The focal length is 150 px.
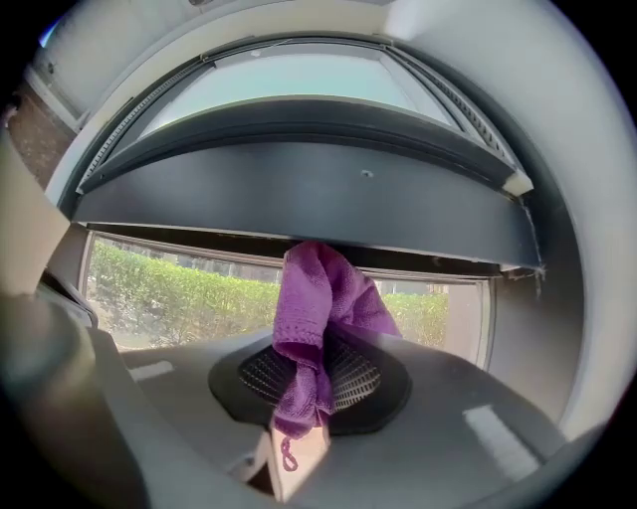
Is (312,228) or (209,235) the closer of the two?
(312,228)

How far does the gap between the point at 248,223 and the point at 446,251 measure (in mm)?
116

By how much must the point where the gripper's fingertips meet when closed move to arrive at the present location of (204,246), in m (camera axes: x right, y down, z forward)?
(-0.104, -0.057, 0.023)

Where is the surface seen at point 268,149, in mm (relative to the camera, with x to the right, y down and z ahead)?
(-34, -71, 92)

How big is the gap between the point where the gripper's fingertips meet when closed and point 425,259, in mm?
118

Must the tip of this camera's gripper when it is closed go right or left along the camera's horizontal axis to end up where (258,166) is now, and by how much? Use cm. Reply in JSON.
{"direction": "left", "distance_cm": 3.1}

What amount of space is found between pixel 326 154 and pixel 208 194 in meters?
0.08

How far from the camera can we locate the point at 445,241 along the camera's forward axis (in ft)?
0.24

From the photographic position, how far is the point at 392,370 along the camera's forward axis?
4.9 cm

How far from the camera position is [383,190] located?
3.24 inches

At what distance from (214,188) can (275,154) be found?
46mm

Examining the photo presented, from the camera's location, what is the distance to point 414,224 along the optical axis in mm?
77

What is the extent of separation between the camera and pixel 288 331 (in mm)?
71

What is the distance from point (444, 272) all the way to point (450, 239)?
7.0cm

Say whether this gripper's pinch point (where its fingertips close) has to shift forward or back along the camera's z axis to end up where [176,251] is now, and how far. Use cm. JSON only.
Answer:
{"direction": "forward", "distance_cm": 2.8}

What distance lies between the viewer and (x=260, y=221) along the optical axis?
0.08m

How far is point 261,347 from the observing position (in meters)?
0.07

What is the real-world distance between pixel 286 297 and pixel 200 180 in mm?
102

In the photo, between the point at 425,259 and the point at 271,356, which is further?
the point at 425,259

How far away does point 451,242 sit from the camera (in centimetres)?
7.3

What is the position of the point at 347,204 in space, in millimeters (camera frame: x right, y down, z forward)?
(17, -25, 80)

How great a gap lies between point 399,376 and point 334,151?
0.13 m

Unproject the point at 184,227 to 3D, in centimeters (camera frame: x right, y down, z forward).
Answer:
(-8.4, -1.5, 7.7)

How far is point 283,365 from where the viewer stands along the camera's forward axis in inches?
3.02
